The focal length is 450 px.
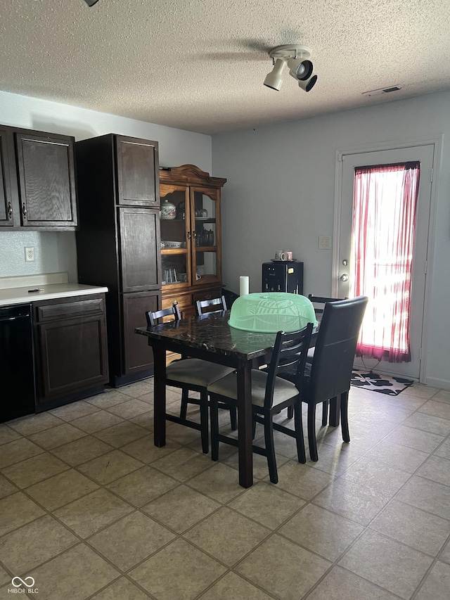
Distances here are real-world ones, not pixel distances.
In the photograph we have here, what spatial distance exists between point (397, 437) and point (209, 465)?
1251 mm

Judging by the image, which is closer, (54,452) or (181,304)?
(54,452)

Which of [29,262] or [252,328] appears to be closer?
[252,328]

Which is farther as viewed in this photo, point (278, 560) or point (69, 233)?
point (69, 233)

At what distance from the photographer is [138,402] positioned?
3.64 metres

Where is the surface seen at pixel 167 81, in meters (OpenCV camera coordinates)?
(-0.42, -1.60, 3.32)

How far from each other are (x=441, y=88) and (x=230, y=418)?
3.01 meters

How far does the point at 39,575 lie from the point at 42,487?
0.68 meters

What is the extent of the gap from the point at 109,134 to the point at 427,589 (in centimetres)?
352

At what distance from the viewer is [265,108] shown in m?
4.08

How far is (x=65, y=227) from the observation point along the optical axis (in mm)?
3691

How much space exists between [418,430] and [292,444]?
895 millimetres

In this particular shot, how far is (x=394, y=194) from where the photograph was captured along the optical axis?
155 inches

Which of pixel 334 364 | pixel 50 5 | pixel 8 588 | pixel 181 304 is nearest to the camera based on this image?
pixel 8 588

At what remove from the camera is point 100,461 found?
107 inches

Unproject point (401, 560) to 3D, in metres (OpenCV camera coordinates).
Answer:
(0.73, 1.08, 1.87)

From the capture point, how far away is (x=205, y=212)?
16.1 ft

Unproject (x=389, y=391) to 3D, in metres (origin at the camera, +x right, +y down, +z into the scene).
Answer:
(1.37, 0.76, 3.77)

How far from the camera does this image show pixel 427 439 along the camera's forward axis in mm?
2920

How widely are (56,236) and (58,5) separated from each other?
6.88ft

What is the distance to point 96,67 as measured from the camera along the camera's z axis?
9.86 ft

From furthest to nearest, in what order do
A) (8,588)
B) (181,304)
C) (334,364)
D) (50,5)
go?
(181,304) > (334,364) > (50,5) > (8,588)

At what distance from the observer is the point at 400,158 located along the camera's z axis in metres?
3.88
